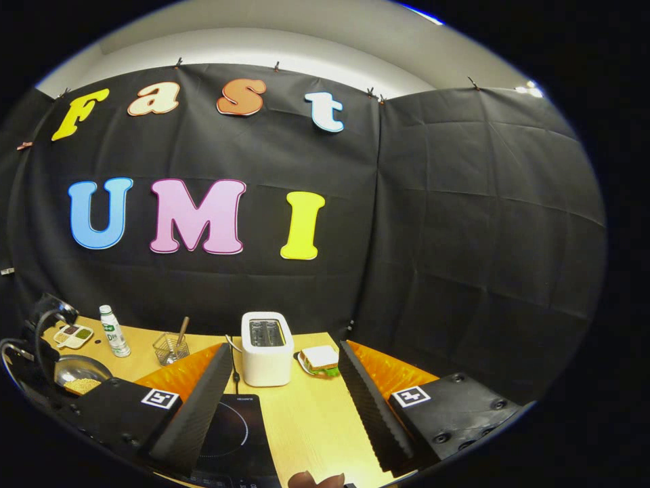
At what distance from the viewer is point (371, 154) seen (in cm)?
109.1

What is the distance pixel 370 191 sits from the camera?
1.095m

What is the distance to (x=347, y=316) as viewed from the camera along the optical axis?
43.30 inches

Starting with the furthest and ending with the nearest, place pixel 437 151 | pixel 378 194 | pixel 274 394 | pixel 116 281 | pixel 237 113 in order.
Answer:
pixel 378 194, pixel 437 151, pixel 237 113, pixel 116 281, pixel 274 394

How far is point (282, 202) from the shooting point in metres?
0.884

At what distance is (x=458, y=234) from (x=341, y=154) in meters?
0.682

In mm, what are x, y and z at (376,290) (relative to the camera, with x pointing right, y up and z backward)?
(262, -258, -1050)

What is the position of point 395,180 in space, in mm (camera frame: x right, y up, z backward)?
(371, 364, -1045)

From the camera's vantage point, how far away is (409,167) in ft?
3.242

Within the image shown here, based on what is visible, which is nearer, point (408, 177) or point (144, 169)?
point (144, 169)

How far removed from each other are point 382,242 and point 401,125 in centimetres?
77.9

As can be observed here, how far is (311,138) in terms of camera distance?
92.5 centimetres

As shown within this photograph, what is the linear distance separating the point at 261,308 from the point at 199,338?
1.046 ft

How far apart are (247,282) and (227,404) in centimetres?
58.5

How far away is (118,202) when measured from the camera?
56.2 cm

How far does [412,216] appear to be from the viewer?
0.961 metres

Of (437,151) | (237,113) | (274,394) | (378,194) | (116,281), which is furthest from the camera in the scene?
(378,194)

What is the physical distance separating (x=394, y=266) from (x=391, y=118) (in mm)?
970

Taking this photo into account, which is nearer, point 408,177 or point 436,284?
point 436,284

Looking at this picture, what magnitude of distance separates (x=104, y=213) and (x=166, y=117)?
1.795 feet

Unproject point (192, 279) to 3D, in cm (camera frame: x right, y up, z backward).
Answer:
(-52.0, -16.2, -74.0)

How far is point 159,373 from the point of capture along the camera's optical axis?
7.1cm

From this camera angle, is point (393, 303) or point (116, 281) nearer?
point (116, 281)
